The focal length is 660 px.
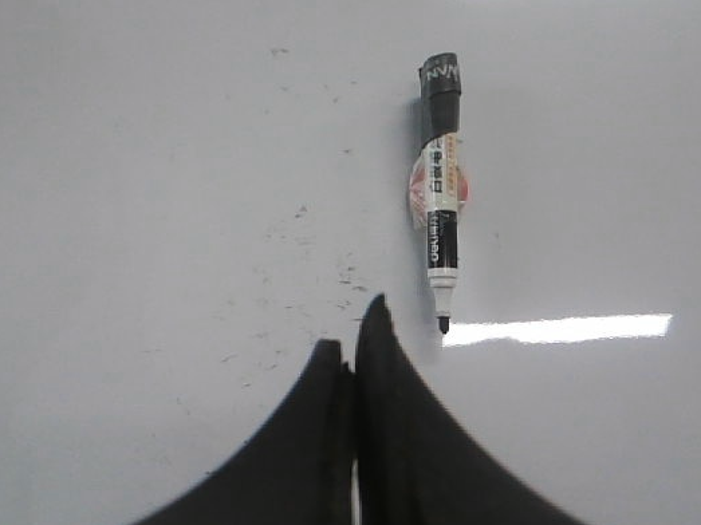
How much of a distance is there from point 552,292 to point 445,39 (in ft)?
0.479

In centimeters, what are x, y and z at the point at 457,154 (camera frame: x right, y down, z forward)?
(5.3, -5.3, 32.1)

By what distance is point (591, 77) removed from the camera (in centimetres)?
34.1

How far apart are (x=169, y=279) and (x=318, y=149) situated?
102mm

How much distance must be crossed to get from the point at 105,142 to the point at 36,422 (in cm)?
14.6

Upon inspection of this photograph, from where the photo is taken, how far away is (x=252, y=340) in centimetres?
33.0

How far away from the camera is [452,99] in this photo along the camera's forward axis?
31.9cm

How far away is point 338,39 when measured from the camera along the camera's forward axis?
355 mm

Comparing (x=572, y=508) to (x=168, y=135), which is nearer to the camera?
(x=572, y=508)

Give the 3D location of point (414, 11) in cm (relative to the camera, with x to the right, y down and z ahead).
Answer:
(3.5, -13.7, 35.5)

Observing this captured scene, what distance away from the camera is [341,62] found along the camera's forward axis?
0.353 m

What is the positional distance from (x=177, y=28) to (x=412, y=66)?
0.432 ft

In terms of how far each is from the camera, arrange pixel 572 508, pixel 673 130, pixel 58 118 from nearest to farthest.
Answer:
pixel 572 508 → pixel 673 130 → pixel 58 118

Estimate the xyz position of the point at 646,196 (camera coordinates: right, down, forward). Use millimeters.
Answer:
(149, -33, 329)

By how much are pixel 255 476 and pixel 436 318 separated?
256 millimetres

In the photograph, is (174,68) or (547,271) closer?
(547,271)

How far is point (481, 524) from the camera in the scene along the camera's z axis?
0.213ft

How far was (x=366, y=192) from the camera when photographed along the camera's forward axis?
34.0cm

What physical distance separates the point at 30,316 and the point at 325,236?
0.155 m

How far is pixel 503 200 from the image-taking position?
333 millimetres

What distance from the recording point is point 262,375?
1.074 ft

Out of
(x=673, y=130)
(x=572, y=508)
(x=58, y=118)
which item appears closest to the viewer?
(x=572, y=508)

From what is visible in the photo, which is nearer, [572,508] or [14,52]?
[572,508]
